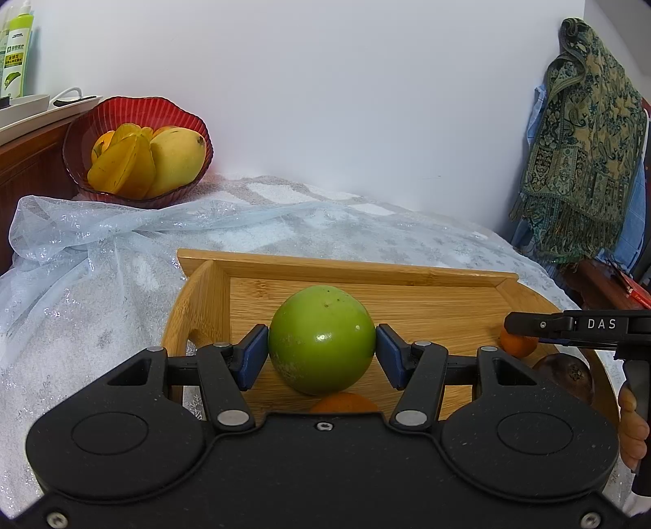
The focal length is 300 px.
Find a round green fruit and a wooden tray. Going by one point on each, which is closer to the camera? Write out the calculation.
Round green fruit: pixel (322, 334), depth ≈ 12.6 cm
Wooden tray: pixel (366, 271), depth ≈ 25.9 cm
Compare the depths: 12.6 < 25.9
Closer to the camera: round green fruit
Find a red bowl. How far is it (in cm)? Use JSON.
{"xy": [122, 102], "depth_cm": 33.7}
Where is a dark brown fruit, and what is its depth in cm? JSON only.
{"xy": [570, 374], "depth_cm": 15.3}
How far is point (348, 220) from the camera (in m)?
0.411
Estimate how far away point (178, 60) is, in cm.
38.8
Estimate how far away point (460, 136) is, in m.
0.563
